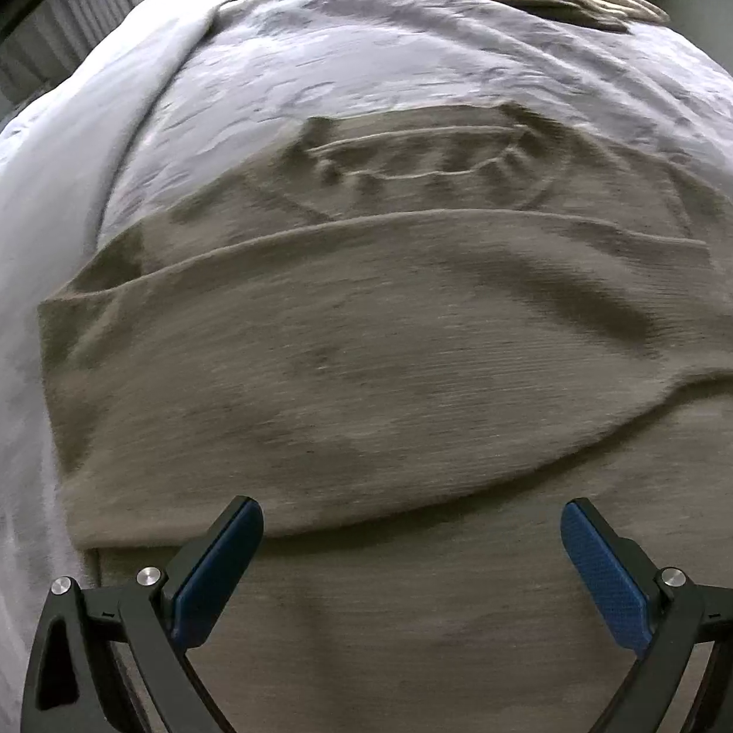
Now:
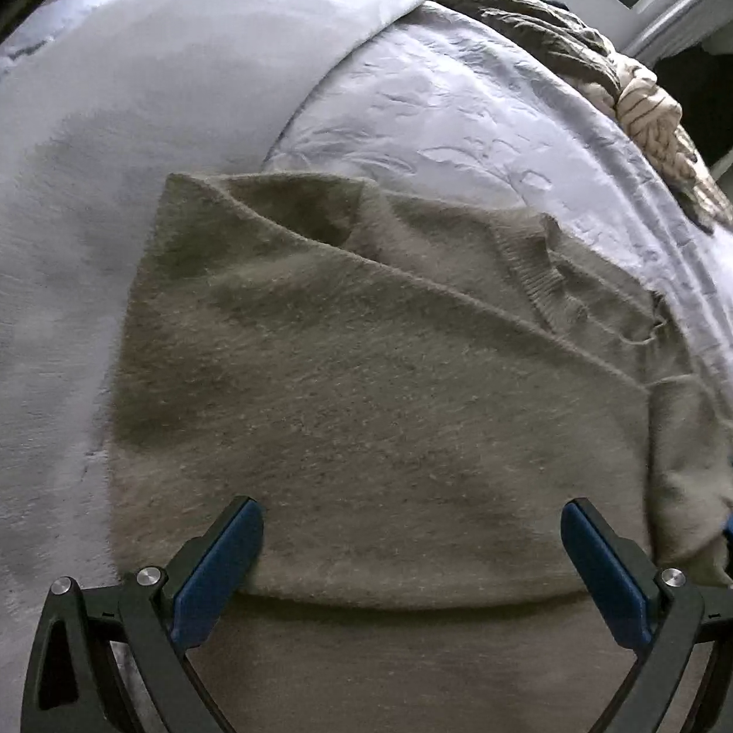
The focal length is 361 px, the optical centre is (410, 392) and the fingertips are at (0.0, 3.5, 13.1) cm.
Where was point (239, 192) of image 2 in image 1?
[79, 284]
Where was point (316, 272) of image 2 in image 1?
[120, 307]
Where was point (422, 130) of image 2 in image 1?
[200, 133]
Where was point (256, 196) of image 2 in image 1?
[90, 279]
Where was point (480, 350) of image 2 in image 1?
[242, 285]
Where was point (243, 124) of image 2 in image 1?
[72, 234]
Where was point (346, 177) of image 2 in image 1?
[136, 223]
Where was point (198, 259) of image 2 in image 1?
[64, 345]
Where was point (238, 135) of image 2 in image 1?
[71, 244]
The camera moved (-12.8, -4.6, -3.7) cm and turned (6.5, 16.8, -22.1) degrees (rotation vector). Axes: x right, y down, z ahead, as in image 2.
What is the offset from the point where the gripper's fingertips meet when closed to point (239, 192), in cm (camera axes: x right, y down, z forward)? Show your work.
Match in image 1: (79, 284)
Lens distortion: too large to triangulate
Depth by eye ≈ 13.6 cm
Right of the camera ≈ -8.0 cm
Down from the camera ≈ -9.4 cm
Offset = (right, down, depth) - fingertips = (-8.0, -9.4, 13.6) - (0.0, 3.5, 13.1) = (-8.0, -12.9, 0.5) cm
Would closing now pinch that exact spot? no
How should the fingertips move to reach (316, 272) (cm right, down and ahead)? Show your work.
Match in image 1: (120, 307)
Lens distortion: too large to triangulate
Depth by eye ≈ 14.5 cm
Right of the camera ≈ -4.0 cm
Down from the camera ≈ -5.2 cm
Offset = (right, down, depth) - fingertips = (-4.0, -5.2, 14.5) - (0.0, 3.5, 13.1) = (-4.0, -8.7, 1.4) cm
Would closing now pinch that exact spot? no
